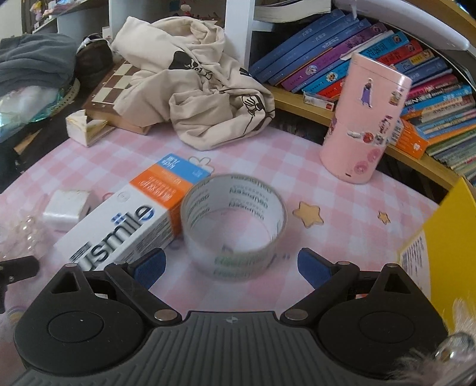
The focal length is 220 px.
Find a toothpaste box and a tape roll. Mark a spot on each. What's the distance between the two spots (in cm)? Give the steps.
Toothpaste box: pixel (128, 219), depth ≈ 15.9 cm
Tape roll: pixel (233, 225), depth ≈ 21.3 cm
Gap across the image ≈ 8.2 cm
Depth gap = 21.3 − 15.9 = 5.4 cm
Straight-line distance = √(gap across the image² + depth gap²) = √(8.2² + 5.4²) = 9.8 cm
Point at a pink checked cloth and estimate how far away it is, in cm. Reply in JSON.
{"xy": [342, 208], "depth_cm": 24.0}
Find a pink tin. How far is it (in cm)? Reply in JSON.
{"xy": [363, 124], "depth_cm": 21.6}
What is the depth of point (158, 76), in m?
0.25
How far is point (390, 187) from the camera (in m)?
0.28
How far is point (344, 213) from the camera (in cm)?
23.5
